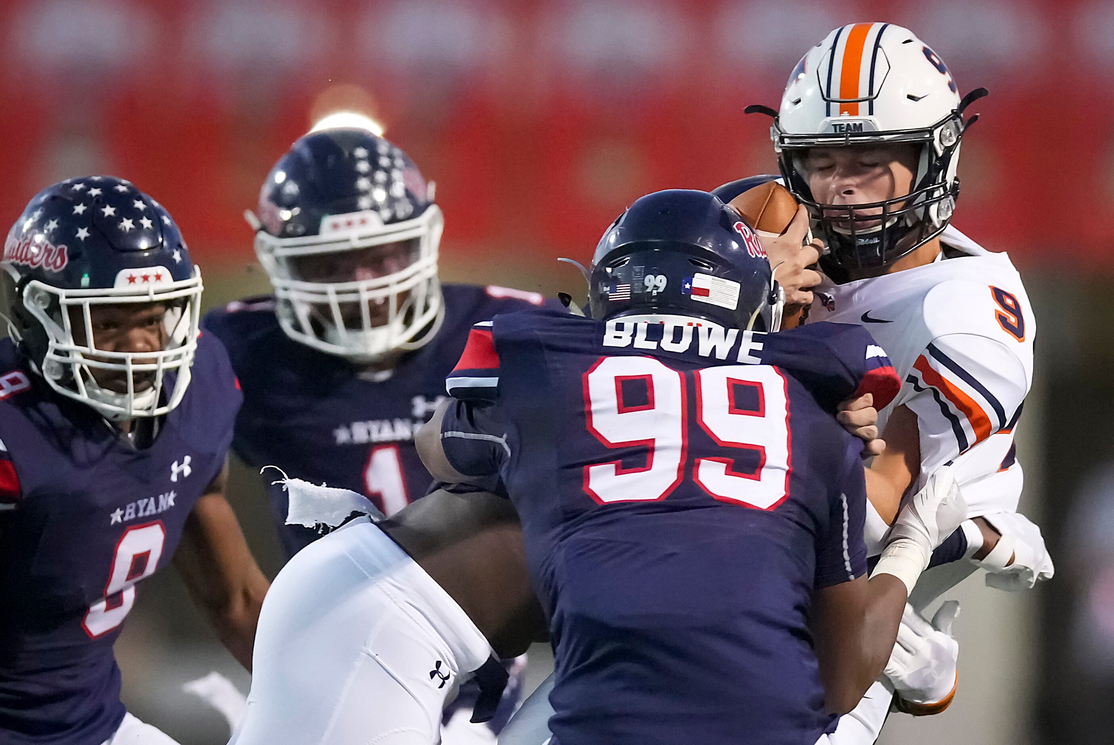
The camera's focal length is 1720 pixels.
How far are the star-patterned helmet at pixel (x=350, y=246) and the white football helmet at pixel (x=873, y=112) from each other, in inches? 27.1 inches
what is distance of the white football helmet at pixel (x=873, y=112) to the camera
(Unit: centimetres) 206.0 centimetres
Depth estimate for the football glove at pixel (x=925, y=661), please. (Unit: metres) 2.060 metres
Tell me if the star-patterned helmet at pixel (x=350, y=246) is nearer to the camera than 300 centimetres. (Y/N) Y
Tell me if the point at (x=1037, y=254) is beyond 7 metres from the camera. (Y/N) N
